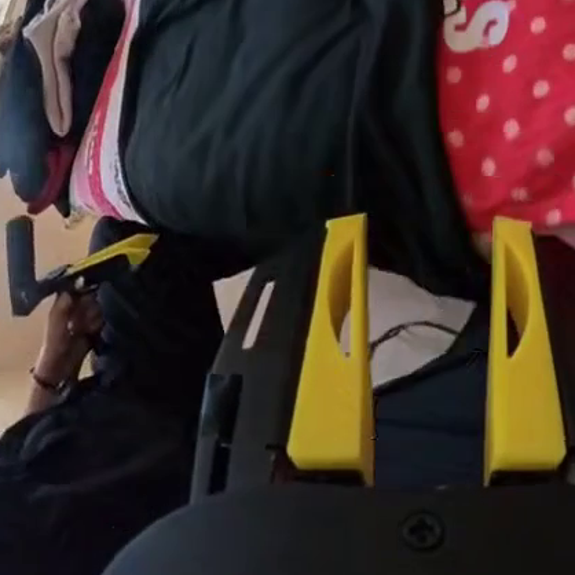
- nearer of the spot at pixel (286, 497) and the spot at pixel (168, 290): The spot at pixel (286, 497)
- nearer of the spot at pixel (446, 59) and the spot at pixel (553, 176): The spot at pixel (553, 176)
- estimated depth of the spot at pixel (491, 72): 0.16 metres
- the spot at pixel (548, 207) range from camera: 0.16 metres
